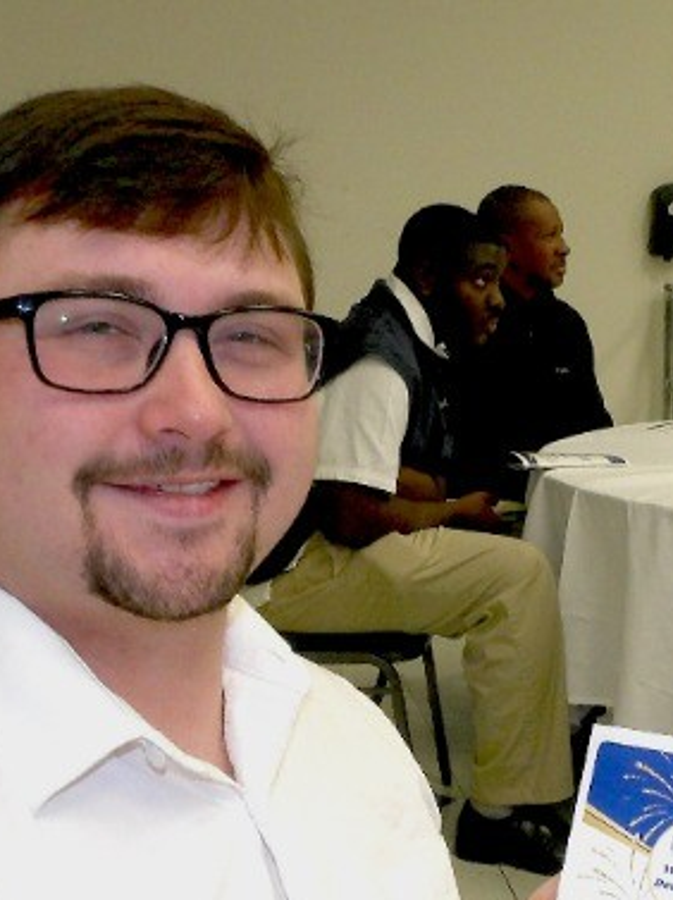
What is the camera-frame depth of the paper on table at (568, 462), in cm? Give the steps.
Opposite edges: (509, 461), (627, 462)
True size across the line of sight ≈ 25.0 cm
Size in pixels = √((627 − 509)² + (462 − 461)²) = 118 px
Focal length ≈ 1210 px
Distance from the camera = focal length × true size ÷ size in pixels = 1210 × 25.0 ÷ 118 = 256.4 cm
